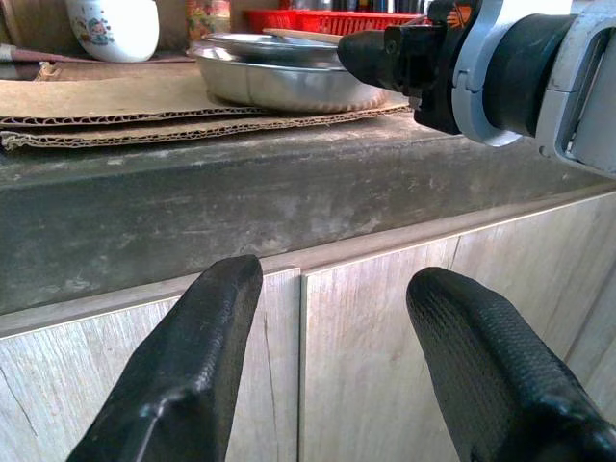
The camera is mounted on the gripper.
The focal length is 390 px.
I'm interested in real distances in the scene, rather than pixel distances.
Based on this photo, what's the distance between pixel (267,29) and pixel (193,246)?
0.482 m

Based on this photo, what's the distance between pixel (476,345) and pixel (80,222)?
0.203 m

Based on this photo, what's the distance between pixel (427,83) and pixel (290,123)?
0.103 m

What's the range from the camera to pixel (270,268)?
0.276 m

